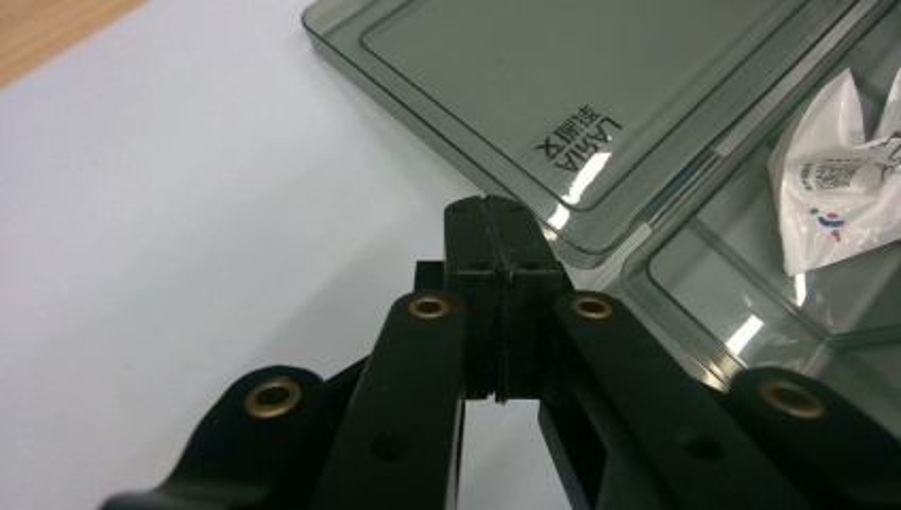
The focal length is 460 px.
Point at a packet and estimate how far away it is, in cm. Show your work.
Location: (834, 171)
Opposite edges: (835, 79), (835, 262)
Span in pixels = 262 − 79 = 183 px
Physical span ≈ 6.0 cm
Distance from the camera = focal length × physical span / span in pixels = 460 × 6.0 / 183 = 15.1 cm
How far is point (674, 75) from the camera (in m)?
0.178
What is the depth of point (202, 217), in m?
0.153
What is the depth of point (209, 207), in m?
0.155
